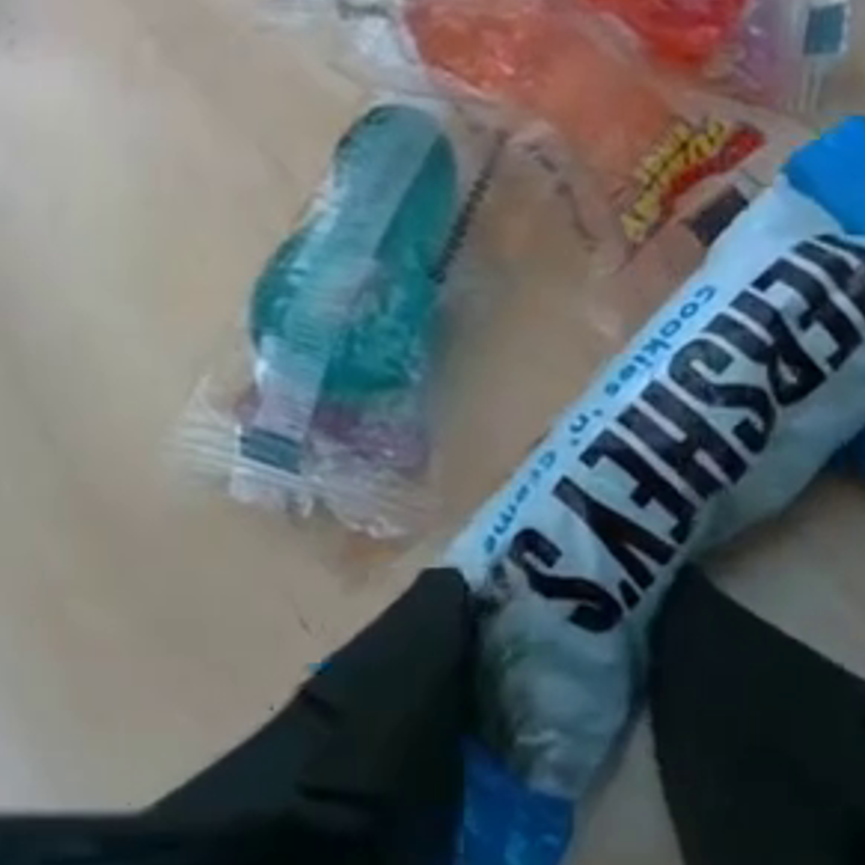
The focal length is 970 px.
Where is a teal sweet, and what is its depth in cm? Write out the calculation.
Pixel: (349, 289)
Edges: (285, 241), (440, 267)
Span in pixels = √((440 - 285)² + (267 - 241)²) = 157 px
Actual span ≈ 2.0 cm
Distance from the camera = focal length · actual span / span in pixels = 970 · 2.0 / 157 = 12.4 cm
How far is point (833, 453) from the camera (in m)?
0.106
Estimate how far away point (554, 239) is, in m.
0.127
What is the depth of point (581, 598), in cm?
9.4
